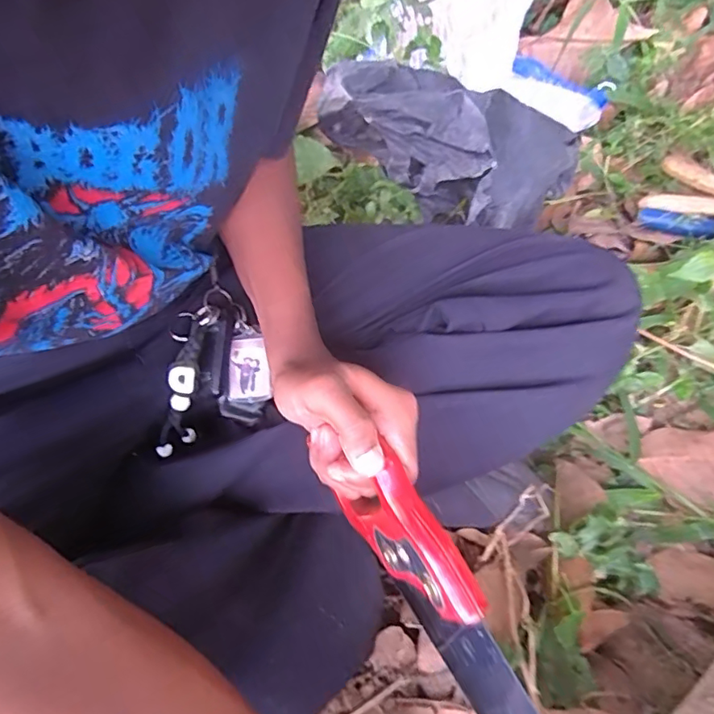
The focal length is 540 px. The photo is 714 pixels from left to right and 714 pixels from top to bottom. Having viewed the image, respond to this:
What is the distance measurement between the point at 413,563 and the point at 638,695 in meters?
0.257

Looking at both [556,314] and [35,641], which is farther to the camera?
[556,314]

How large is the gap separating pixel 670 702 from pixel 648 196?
565 mm

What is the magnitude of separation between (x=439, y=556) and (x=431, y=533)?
0.012 m

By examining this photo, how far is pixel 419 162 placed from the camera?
22.79 inches

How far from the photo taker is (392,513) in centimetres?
29.4

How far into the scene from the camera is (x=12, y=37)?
172mm

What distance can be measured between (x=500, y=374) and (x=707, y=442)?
0.266 meters

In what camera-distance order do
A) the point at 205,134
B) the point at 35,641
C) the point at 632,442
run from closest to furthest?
the point at 35,641 < the point at 205,134 < the point at 632,442

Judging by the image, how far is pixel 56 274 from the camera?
255mm

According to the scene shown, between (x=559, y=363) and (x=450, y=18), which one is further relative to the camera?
(x=450, y=18)

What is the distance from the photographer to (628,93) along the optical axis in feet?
2.405

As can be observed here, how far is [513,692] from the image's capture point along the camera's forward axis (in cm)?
26.5

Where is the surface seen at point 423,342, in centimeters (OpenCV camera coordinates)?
(4.7, -1.1, 37.8)

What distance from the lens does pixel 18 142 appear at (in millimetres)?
222

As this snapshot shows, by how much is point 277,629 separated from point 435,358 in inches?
8.37

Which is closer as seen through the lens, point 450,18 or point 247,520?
point 247,520

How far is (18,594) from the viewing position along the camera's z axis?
0.175 meters

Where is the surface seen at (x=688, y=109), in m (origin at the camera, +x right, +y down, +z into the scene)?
(0.435, -0.325, 0.703)

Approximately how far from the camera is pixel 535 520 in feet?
1.478

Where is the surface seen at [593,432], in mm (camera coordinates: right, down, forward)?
(232, 74, 525)

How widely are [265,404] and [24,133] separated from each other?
245 millimetres

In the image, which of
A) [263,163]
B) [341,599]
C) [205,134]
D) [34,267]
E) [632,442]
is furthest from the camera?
[632,442]
